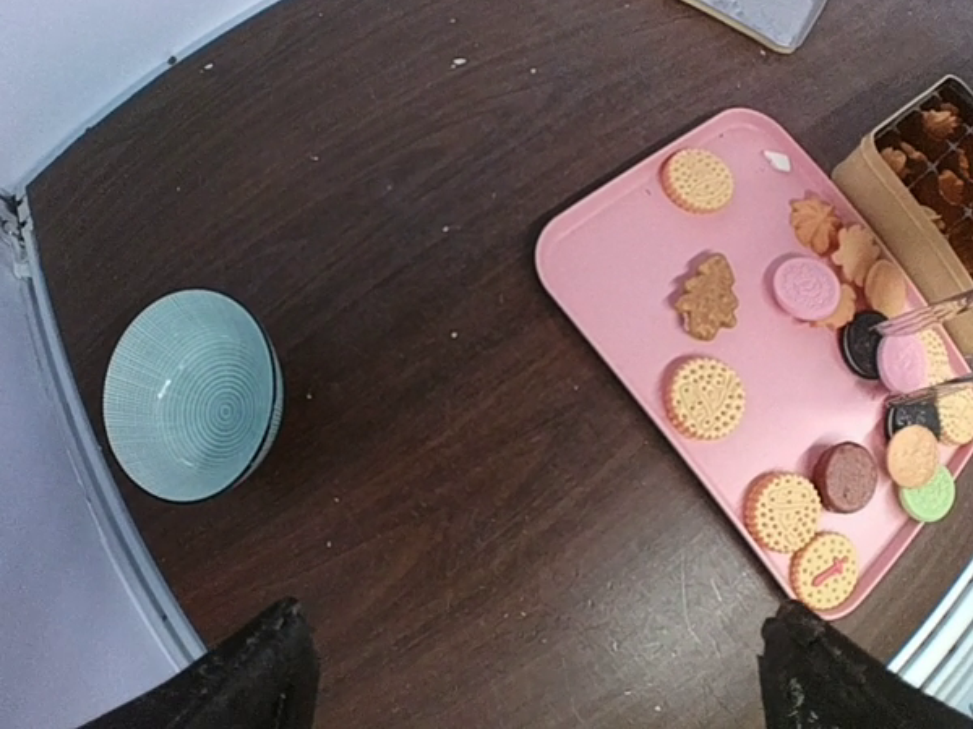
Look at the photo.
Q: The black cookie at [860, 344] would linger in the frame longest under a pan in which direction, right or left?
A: Right.
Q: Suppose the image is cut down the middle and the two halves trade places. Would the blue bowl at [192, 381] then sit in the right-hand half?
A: Yes.
